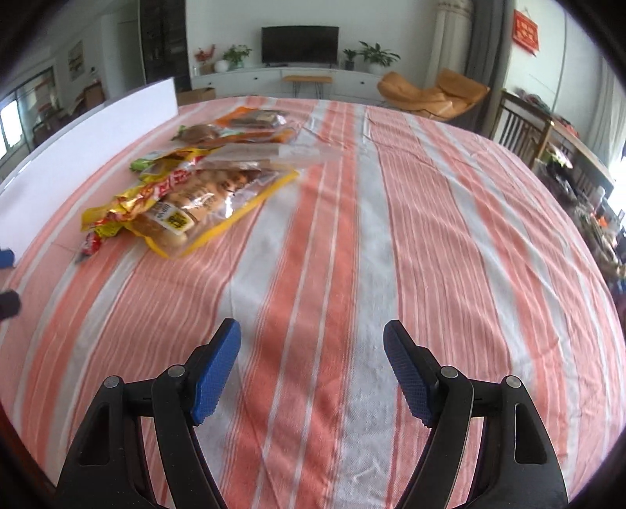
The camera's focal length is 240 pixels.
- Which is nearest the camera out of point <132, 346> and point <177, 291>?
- Point <132, 346>, I think.
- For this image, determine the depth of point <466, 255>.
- That's 0.16 m.
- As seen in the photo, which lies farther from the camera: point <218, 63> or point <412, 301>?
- Point <218, 63> is the more distant one.
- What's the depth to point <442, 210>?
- 0.20 m.
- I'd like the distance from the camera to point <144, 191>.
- Roughly 0.15 m from the viewpoint.
